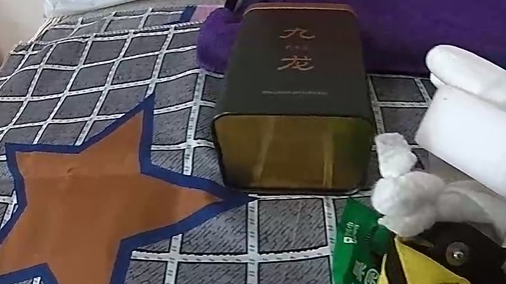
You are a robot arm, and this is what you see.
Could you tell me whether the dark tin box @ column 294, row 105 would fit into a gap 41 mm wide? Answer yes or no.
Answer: no
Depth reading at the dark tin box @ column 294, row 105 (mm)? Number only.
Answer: 182
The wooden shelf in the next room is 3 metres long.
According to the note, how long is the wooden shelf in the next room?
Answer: The wooden shelf is 3 metres long.
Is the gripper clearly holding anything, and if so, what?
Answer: No gripper can be clearly made out, so nothing can be seen being held.
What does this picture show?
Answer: A dark tin with Chinese characters lies on a grey patterned cloth with a brown, blue-edged star, near purple fabric and some white, green and yellow items.
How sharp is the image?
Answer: Slightly soft and low-resolution
